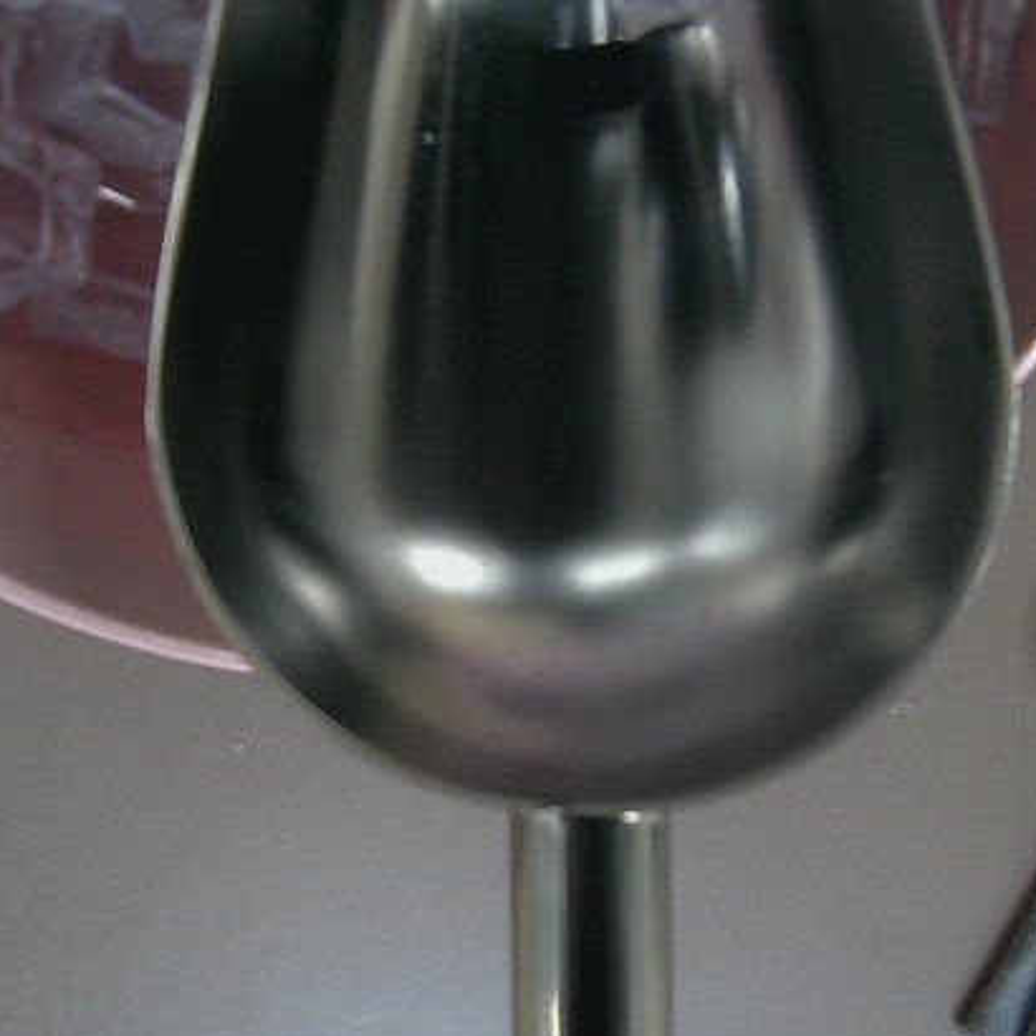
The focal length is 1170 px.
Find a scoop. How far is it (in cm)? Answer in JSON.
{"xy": [579, 360], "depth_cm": 12.9}
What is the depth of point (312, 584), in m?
0.129
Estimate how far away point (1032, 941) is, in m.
0.347
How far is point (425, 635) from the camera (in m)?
0.127
